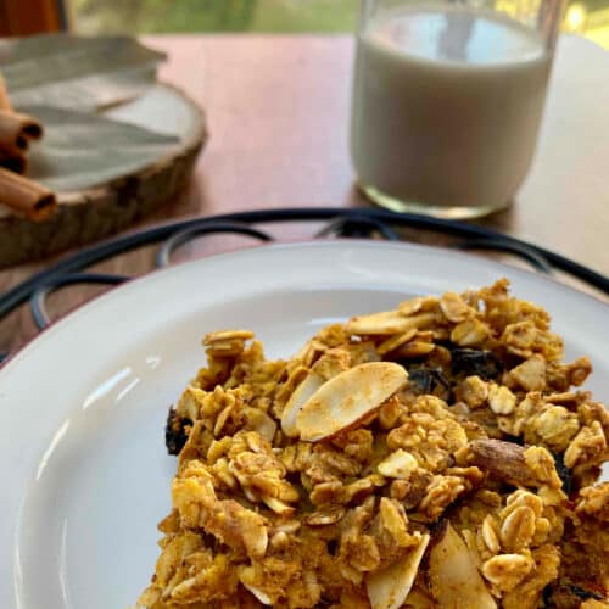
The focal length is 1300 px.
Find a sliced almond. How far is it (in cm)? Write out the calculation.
Location: (348, 398)
Endpoints: (297, 430), (401, 367)
Apparent span = √((401 - 297)² + (430 - 367)²) = 122 px
Physical span ≈ 2.0 cm
Depth = focal length · physical span / apparent span = 1300 · 2.0 / 122 = 21.3 cm
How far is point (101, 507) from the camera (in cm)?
23.2
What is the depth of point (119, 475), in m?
0.24
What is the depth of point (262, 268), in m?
0.28
